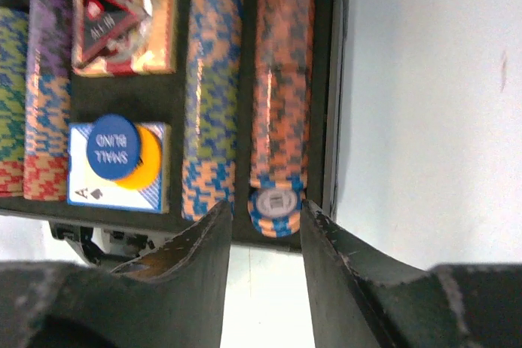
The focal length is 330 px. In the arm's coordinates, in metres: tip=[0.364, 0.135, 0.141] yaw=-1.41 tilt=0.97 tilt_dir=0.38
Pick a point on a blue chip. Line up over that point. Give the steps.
Blue chip: at (114, 137)
Spot straight below the gripper: (310, 196)
Offset right in the picture: about -0.134 m
Offset up in the picture: about 0.044 m
Picture right, in the arm's axes = (cos(yaw), sin(yaw)) = (cos(-1.41), sin(-1.41)) = (0.160, -0.987)
Picture up, in the arm's axes = (-sin(yaw), cos(yaw)) = (0.987, 0.160)
Move = offset right * picture right + offset up * picture up = -0.134 * (0.160, -0.987) + 0.044 * (0.987, 0.160) = (0.022, 0.139) m
New position = tip + move = (0.364, 0.135) + (0.022, 0.139) = (0.386, 0.274) m
Distance to move = sqrt(0.022^2 + 0.139^2) = 0.141 m
Already lined up (within 0.02 m)? 0.141 >= 0.02, so no
